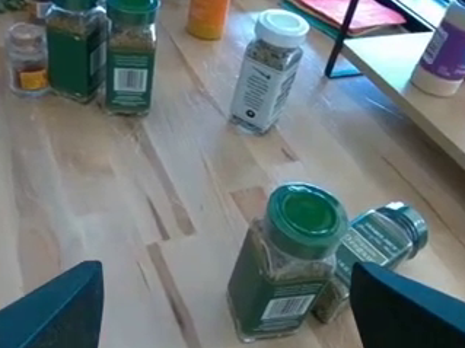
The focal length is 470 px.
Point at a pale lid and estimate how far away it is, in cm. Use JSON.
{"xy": [282, 28], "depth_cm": 39.7}
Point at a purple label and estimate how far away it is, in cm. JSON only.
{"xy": [456, 45], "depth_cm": 43.4}
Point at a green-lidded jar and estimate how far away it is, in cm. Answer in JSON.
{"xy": [284, 265], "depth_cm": 25.4}
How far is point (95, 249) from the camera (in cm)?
34.8
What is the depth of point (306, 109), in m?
0.510
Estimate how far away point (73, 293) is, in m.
0.087
